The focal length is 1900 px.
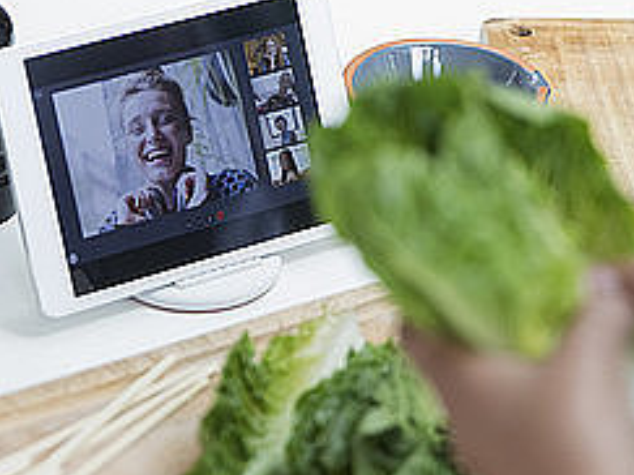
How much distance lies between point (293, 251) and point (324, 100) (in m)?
0.13

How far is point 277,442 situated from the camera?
3.81ft

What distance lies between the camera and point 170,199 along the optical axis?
1.32m

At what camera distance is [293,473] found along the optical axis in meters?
1.13

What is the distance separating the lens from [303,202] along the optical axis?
1380 millimetres

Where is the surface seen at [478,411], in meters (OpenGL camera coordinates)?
(0.06, -0.07, -0.77)

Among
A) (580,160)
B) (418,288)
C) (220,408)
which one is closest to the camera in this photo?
(418,288)

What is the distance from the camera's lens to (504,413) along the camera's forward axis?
76cm

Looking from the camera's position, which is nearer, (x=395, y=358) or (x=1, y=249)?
(x=395, y=358)

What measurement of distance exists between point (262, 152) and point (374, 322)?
0.48 ft

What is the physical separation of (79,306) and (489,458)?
23.2 inches

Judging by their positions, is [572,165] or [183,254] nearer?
[572,165]

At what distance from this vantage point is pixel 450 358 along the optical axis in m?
0.79

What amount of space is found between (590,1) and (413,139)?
3.22 ft

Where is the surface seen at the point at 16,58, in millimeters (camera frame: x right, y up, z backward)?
(-199, 118, -1251)

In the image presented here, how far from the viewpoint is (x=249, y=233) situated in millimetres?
1362

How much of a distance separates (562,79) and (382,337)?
42 cm

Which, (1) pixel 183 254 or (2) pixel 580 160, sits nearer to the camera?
(2) pixel 580 160

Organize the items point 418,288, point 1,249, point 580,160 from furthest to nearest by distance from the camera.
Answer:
point 1,249, point 580,160, point 418,288

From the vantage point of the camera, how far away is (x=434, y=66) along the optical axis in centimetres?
164

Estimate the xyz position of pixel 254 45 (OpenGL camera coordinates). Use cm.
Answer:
(-4, 14, -134)

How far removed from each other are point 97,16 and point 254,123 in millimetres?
424

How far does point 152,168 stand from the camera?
1306mm
